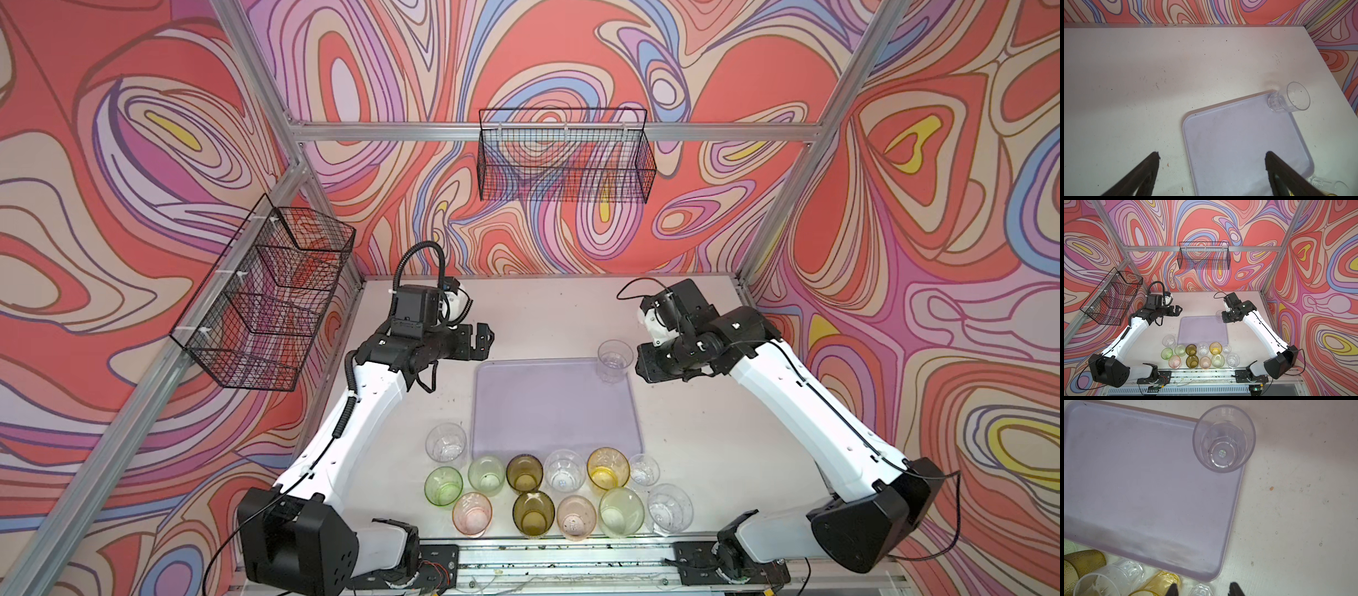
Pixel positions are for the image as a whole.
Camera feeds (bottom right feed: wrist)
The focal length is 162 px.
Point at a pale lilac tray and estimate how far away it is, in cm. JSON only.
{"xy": [1134, 486], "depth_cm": 32.7}
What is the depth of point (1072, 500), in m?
0.347
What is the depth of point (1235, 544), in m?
0.307
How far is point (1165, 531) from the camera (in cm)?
32.2
